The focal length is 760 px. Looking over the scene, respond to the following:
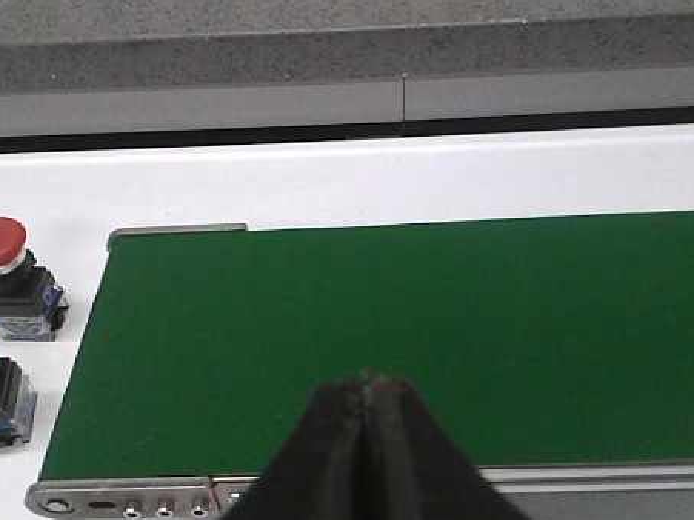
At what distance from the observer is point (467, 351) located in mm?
361

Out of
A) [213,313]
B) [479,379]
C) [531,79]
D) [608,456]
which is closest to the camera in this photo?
[608,456]

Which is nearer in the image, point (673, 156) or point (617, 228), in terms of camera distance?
point (617, 228)

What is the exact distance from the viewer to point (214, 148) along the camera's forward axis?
0.589m

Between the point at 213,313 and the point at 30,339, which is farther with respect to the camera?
the point at 30,339

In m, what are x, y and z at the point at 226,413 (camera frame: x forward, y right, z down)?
(0.345, -0.054, 0.069)

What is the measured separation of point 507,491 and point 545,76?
33.1 cm

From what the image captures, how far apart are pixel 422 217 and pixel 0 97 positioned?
0.320m

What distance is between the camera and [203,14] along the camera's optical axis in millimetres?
537

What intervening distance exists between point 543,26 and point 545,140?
92 mm

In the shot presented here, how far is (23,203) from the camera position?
55.6cm

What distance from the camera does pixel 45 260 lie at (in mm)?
516

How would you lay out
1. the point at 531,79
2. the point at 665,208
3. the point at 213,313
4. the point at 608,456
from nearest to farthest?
the point at 608,456 → the point at 213,313 → the point at 665,208 → the point at 531,79

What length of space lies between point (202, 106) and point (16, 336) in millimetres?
213

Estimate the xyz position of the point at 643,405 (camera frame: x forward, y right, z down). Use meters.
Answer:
(0.333, 0.130, 0.064)

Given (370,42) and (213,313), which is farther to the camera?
(370,42)

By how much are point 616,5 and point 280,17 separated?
8.99 inches

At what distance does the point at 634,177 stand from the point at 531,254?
0.181m

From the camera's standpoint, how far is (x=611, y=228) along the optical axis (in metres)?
0.411

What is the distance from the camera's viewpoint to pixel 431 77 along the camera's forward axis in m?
0.548

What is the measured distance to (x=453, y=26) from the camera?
512 mm

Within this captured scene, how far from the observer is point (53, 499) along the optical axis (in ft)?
1.066

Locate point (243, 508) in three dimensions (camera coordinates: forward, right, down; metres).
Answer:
(0.076, -0.010, 0.025)
